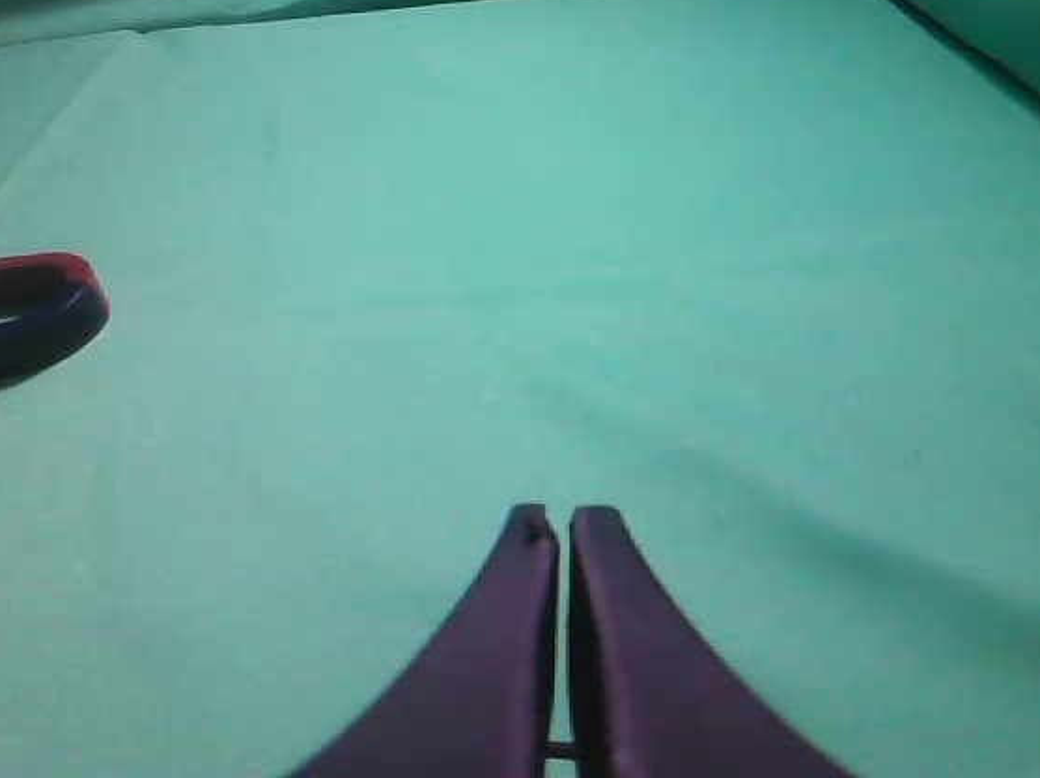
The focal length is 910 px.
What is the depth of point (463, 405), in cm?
32.2
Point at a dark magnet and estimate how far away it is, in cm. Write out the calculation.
Position in the image: (28, 312)
Opposite edges: (28, 256), (38, 374)
Apparent size = √((38 − 28)² + (374 − 256)²) = 118 px
Real size ≈ 4.9 cm
Distance from the camera = focal length × real size / apparent size = 910 × 4.9 / 118 = 37.8 cm
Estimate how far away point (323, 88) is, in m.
0.524
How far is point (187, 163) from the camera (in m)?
0.473
